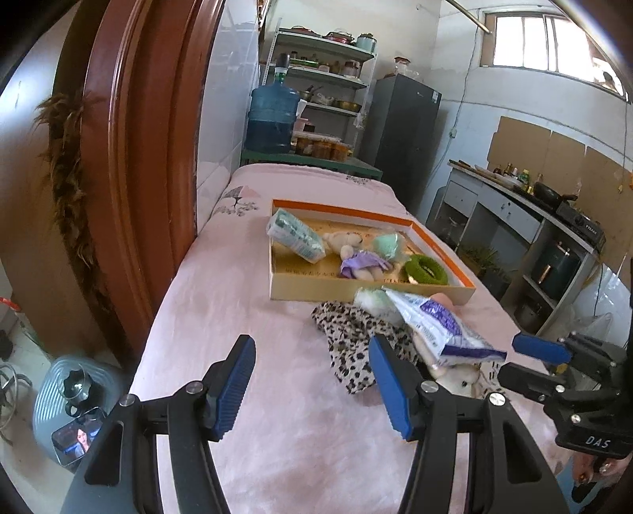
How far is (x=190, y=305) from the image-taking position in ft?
0.74

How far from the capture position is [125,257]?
0.812ft

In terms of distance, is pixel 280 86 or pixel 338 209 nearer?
pixel 338 209

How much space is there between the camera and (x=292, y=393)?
0.17 m

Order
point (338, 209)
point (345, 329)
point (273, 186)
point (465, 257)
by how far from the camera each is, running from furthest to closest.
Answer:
point (465, 257)
point (273, 186)
point (338, 209)
point (345, 329)

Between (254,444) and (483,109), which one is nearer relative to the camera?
(254,444)

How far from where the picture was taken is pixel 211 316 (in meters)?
0.22

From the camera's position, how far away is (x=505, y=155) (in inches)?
52.95

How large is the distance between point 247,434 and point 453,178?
6.185 ft

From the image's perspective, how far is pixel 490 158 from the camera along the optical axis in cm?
151.3

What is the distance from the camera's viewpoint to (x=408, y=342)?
0.20m

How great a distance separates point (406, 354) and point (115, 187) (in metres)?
0.35

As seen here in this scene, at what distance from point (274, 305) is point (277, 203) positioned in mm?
239

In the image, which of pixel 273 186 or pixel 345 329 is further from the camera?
pixel 273 186

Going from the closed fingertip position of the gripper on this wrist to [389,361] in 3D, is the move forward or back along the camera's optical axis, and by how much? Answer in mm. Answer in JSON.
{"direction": "back", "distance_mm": 35}

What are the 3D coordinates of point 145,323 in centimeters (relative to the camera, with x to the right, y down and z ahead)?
(-26.7, 7.4, 31.4)

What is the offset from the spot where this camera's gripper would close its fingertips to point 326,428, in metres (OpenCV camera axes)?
(0.009, 0.076, 0.023)

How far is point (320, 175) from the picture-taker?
764 mm

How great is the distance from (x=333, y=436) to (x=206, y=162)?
425mm

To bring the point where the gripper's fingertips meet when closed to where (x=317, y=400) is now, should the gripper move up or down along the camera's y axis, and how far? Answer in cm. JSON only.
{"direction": "down", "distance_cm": 6.2}

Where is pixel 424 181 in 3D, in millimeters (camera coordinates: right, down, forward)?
(1256, -1083, 2403)

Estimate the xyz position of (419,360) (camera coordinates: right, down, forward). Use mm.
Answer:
(94, 75, 194)

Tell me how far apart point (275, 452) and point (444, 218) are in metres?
1.92

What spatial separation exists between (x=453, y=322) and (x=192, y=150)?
13.64 inches

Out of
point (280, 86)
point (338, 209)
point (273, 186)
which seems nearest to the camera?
point (338, 209)

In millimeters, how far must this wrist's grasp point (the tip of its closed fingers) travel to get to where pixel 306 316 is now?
120

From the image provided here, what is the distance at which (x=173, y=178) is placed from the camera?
229 mm
